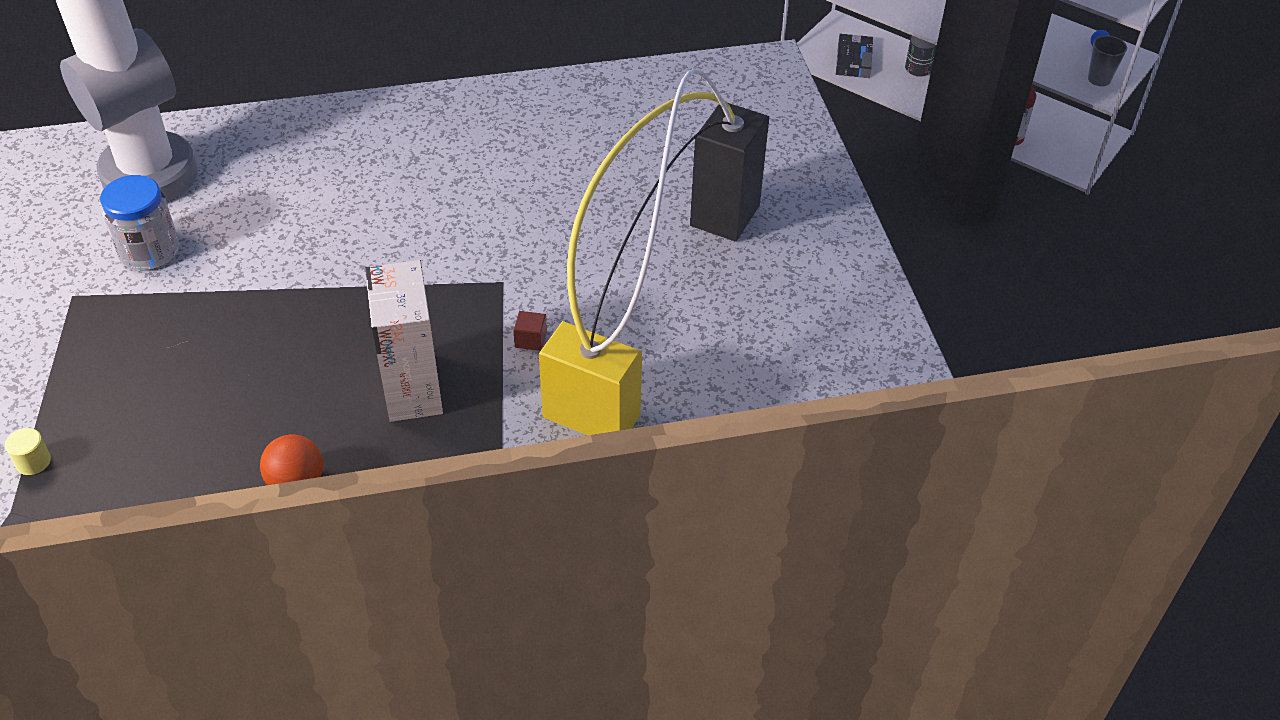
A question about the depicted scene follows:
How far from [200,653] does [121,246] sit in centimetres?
88.1

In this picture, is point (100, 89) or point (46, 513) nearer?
point (46, 513)

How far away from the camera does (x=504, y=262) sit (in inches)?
70.16

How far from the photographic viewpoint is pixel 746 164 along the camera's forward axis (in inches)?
67.90

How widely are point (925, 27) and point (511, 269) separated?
1.73 metres

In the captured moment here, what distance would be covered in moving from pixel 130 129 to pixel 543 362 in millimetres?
655

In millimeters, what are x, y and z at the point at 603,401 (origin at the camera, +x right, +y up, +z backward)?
(-40, -46, -1538)

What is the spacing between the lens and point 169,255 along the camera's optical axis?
1.76 m

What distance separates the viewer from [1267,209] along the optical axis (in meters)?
3.11

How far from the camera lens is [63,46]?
135.10 inches

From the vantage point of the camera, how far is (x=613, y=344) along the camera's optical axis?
153.9cm

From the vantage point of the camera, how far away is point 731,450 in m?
0.94

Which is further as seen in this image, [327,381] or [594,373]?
[327,381]

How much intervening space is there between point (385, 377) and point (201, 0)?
7.795ft

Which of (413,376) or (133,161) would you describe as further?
(133,161)

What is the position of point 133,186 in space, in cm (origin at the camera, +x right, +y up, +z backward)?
(-62.1, 21.3, -171.7)

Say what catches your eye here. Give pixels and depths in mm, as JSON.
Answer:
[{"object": "ball", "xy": [290, 460], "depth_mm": 1492}, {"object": "cylinder", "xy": [28, 451], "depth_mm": 1524}]

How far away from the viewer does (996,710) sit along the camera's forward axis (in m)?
1.35
